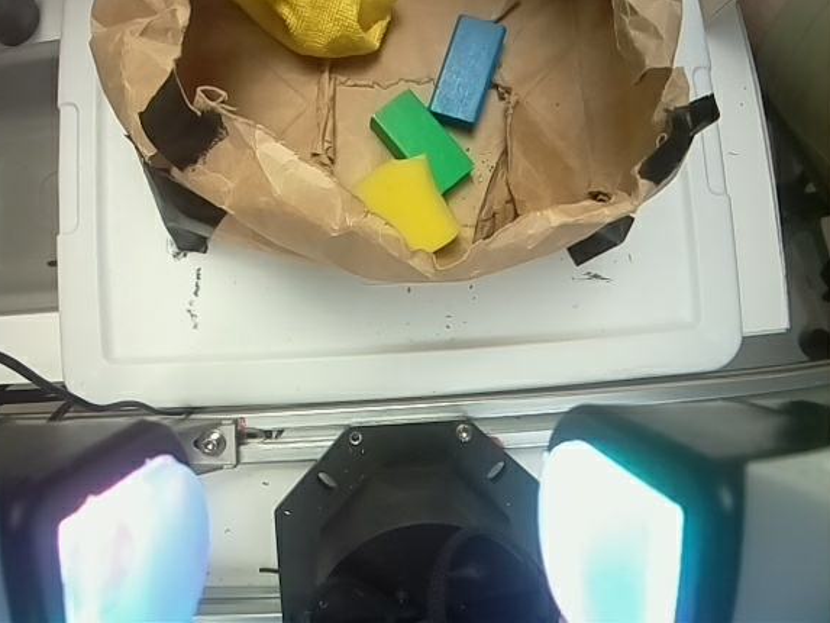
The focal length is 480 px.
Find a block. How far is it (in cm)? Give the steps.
Position in the image: (422, 136)
Edges: (387, 103), (455, 185)
Size in pixels = sqrt((455 - 387)**2 + (185 - 103)**2) = 107 px
Real size ~ 6.3 cm
Depth = focal length * real size / size in pixels = 480 * 6.3 / 107 = 28.3 cm
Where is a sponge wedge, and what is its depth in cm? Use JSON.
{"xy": [409, 202], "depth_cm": 25.7}
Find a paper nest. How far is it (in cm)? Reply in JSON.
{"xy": [275, 196], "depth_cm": 17.9}
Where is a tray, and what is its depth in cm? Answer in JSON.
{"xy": [390, 326], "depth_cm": 29.0}
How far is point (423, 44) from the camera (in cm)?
29.4
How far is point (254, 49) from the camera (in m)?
0.29
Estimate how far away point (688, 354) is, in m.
0.28
